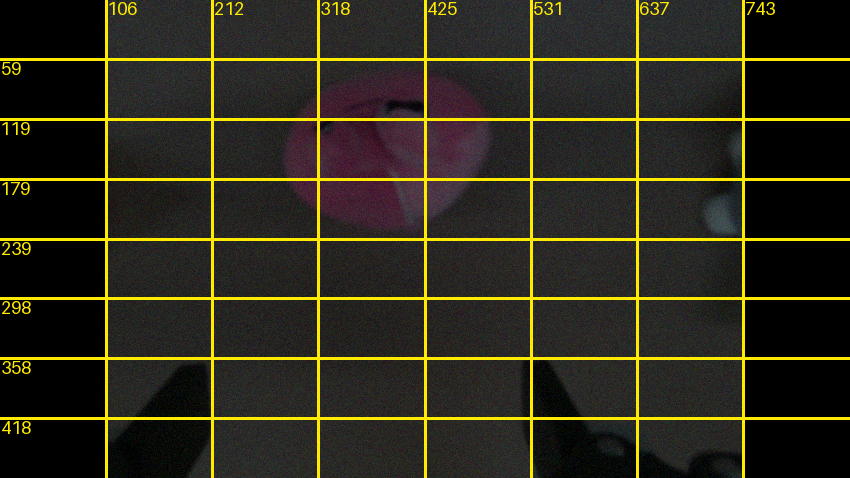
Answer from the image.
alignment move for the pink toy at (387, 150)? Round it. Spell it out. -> zero inches to the right / two inches up
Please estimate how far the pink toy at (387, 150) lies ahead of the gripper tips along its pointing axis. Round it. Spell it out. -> ten inches
